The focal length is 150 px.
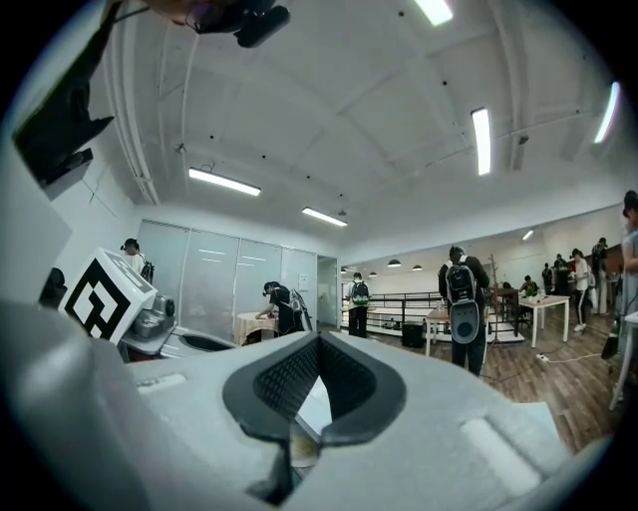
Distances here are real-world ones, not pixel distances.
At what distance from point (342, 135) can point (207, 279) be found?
3702 mm

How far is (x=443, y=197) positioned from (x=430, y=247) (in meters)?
1.230

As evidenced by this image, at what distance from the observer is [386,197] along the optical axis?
3705 mm

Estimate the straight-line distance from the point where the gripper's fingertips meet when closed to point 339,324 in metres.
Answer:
4.831

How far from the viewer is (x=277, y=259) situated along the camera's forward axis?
369.6cm

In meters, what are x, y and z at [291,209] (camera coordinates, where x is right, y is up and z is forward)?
(-0.853, 1.397, 4.209)

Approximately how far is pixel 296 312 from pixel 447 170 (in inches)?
163.37

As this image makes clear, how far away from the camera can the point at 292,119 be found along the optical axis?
1855 millimetres

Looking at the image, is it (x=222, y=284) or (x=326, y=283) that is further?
(x=326, y=283)

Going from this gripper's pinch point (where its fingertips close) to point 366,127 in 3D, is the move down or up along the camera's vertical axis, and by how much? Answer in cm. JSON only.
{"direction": "up", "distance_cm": 217.8}

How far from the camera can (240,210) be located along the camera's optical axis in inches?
132.60

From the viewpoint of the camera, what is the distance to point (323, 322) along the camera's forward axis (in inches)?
175.20

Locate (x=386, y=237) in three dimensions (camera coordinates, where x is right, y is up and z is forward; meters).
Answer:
(1.802, 0.560, 3.957)

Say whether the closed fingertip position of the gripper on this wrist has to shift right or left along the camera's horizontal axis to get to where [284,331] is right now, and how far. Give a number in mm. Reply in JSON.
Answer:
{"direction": "left", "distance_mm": 546}

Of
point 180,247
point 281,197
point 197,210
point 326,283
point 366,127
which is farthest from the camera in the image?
point 326,283

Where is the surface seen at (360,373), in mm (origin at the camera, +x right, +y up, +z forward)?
(20, -59, 64)

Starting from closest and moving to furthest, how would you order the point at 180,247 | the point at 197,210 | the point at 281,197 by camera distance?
the point at 180,247 → the point at 197,210 → the point at 281,197

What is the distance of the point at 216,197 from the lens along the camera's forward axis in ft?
9.964

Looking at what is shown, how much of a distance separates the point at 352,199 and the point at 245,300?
3.662 meters

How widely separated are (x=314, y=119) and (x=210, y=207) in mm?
2841

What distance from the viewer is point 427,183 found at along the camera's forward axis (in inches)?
117.69

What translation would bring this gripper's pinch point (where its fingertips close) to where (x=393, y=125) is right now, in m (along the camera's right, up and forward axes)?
(1.176, 2.192, 1.733)

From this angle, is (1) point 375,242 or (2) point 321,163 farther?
(1) point 375,242

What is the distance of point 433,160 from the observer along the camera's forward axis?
2327 mm

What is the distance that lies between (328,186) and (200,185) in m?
2.953

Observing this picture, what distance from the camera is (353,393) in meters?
0.066

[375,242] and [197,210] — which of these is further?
[375,242]
